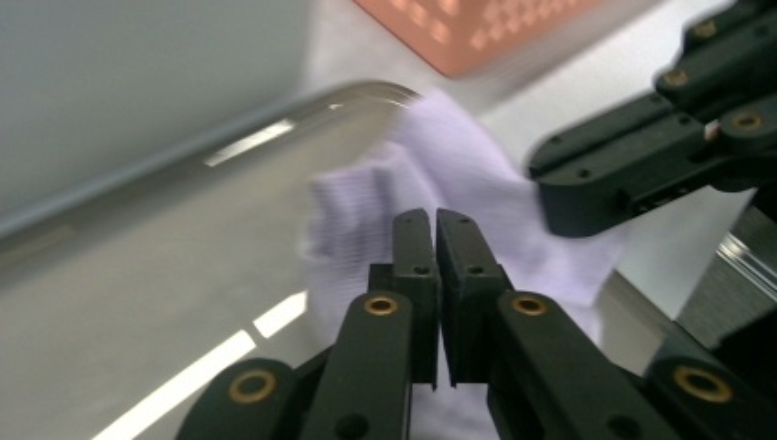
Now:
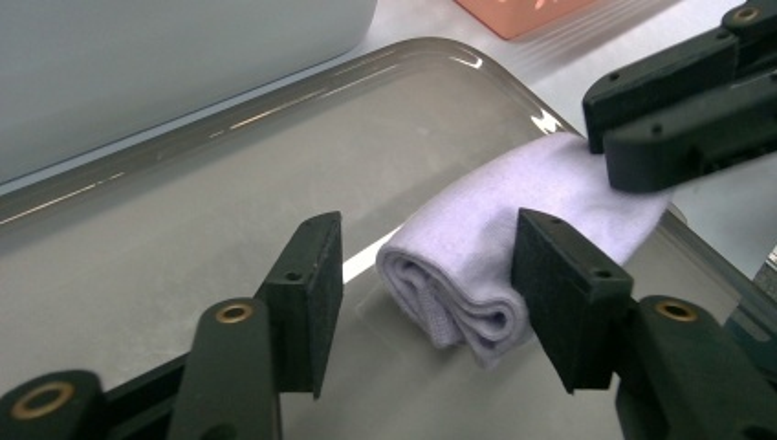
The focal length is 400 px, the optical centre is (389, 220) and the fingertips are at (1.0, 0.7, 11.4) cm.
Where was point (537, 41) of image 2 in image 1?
[478, 77]
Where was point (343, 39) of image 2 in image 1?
[278, 82]
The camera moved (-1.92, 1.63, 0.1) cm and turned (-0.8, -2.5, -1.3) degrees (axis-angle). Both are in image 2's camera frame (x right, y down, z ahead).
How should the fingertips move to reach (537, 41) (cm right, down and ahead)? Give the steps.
Match in image 1: (478, 77)
Lens distortion: small
Corrected for the turn = (478, 77) rotated by (0.8, 2.5, 1.3) degrees = (500, 71)
Shift in x = 500 - 537 = -37 px
Pixels from centre = 500 - 389 = 111 px
Depth = (focal length * move right - pixels from centre * move ahead) / shift = (400 * (-1.92) - 111 * 0.1) / (-37) = (-768 - 11.1) / (-37) = -779.1 / (-37) = 21.1 cm
Right of the camera = (x - centre x) * depth / focal length = (537 - 389) * 21.1 / 400 = 7.8 cm
Down from the camera = (y - centre y) * depth / focal length = (41 - 220) * 21.1 / 400 = -9.4 cm
Offset = (right, down, depth) - fingertips = (7.8, -9.4, 21.1) - (1.0, 0.7, 11.4) = (6.8, -10.1, 9.7) cm
Would closing now pinch that exact spot? no
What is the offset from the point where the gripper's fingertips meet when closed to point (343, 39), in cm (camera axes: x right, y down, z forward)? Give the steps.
Match in image 1: (278, 82)
Lens distortion: small
Corrected for the turn = (278, 82) rotated by (0.8, 2.5, 1.3) degrees = (299, 75)
Shift in x = 299 - 343 = -44 px
Pixels from centre = 299 - 389 = -90 px
Depth = (focal length * move right - pixels from centre * move ahead) / shift = (400 * (-1.92) - (-90) * 0.1) / (-44) = (-768 - (-9)) / (-44) = -759 / (-44) = 17.2 cm
Right of the camera = (x - centre x) * depth / focal length = (343 - 389) * 17.2 / 400 = -2.0 cm
Down from the camera = (y - centre y) * depth / focal length = (39 - 220) * 17.2 / 400 = -7.8 cm
Offset = (right, down, depth) - fingertips = (-2.0, -7.8, 17.2) - (1.0, 0.7, 11.4) = (-3.0, -8.5, 5.8) cm
Would closing now pinch that exact spot? no
